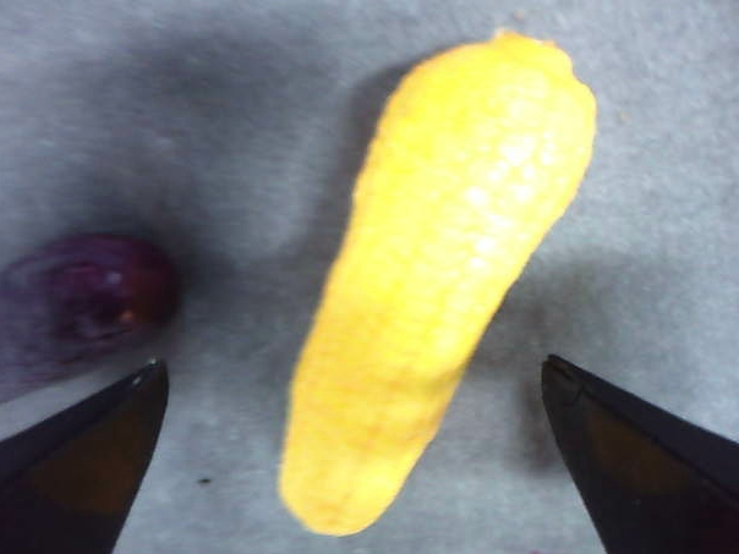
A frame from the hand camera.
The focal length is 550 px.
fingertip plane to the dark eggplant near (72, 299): 0.025 m
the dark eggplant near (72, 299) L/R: left
